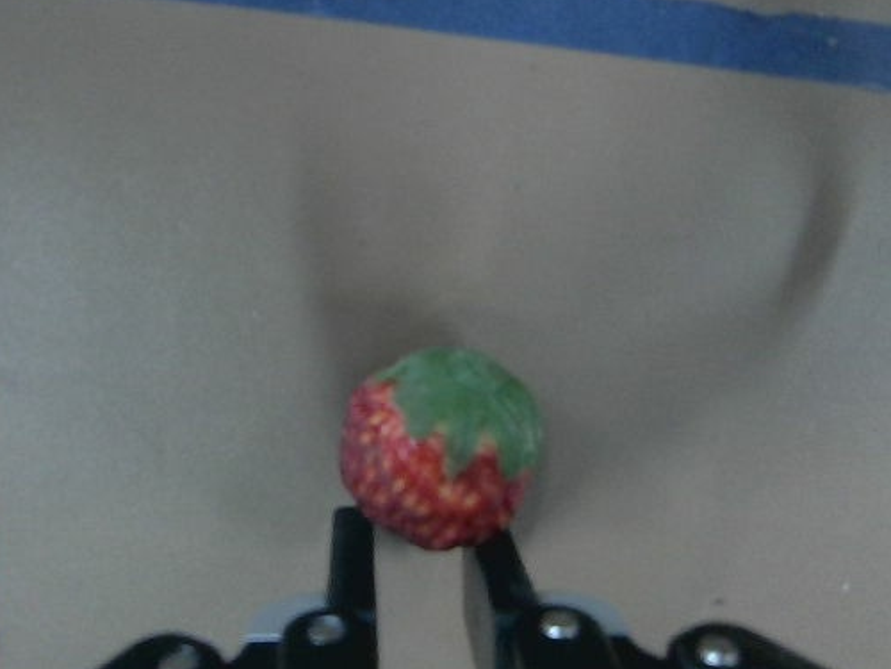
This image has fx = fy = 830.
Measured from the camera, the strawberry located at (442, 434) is 13.0 centimeters away.
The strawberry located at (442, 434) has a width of 3.2 centimeters.
